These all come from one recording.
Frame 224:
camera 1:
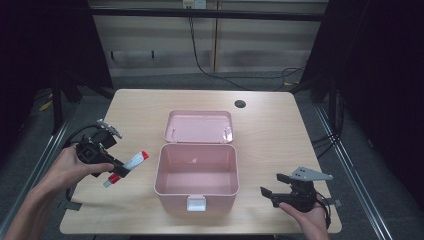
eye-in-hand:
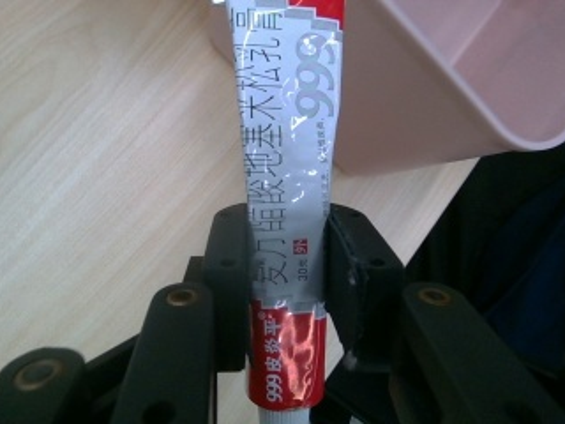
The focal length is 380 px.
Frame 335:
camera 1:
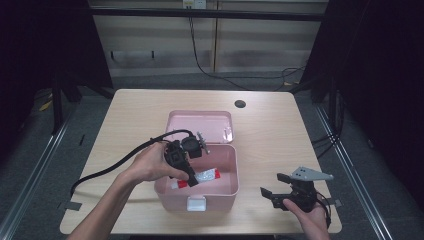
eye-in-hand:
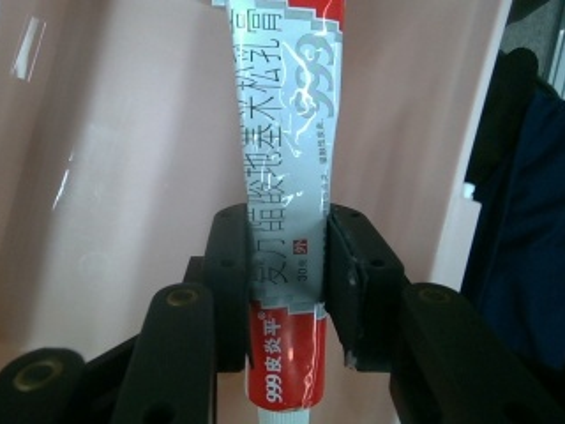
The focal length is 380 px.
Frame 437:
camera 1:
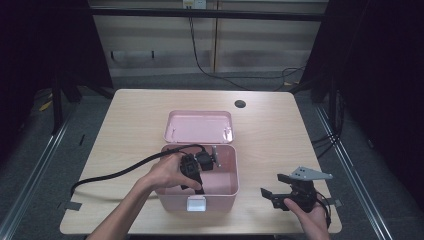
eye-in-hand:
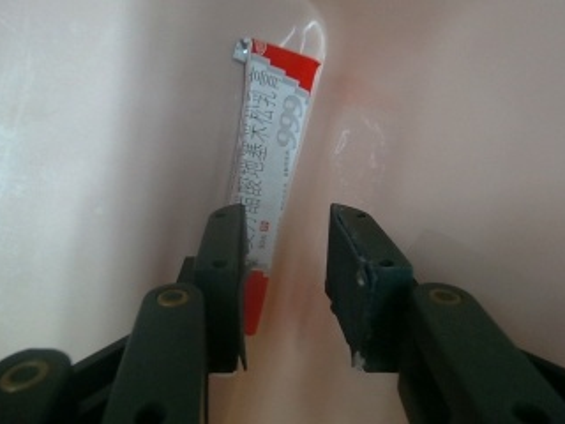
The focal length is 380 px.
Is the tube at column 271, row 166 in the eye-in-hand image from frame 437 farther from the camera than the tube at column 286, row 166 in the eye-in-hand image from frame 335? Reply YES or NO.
YES
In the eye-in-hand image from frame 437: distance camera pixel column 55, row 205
0.127 metres
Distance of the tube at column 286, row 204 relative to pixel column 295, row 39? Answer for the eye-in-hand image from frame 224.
0.037 metres
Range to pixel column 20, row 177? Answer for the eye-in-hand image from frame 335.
0.181 metres
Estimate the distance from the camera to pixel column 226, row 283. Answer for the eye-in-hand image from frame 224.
0.074 metres
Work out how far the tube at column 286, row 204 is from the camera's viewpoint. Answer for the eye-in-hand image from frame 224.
0.093 metres
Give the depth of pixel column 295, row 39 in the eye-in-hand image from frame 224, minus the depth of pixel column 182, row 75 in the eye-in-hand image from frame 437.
-0.053 metres
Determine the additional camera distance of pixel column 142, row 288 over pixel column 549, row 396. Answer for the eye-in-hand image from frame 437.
0.096 metres
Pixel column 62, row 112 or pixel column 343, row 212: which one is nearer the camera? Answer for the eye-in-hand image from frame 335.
pixel column 343, row 212
